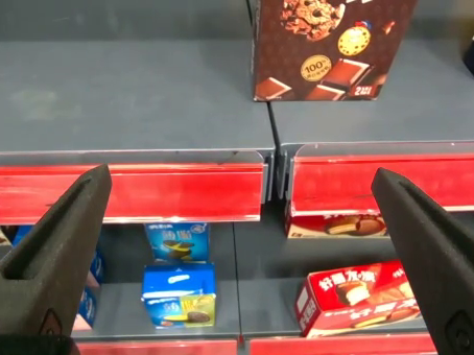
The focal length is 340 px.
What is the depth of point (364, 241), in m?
0.634
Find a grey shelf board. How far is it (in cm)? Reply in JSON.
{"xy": [67, 79], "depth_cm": 26.4}
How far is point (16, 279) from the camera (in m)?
0.076
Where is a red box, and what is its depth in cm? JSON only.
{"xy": [354, 298], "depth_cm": 47.8}
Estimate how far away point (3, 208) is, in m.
0.229
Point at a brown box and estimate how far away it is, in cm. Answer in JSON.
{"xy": [327, 41], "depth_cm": 21.0}
